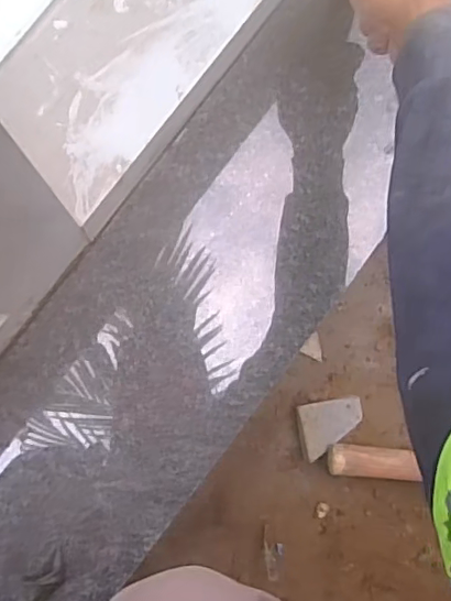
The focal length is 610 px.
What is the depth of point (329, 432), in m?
0.646
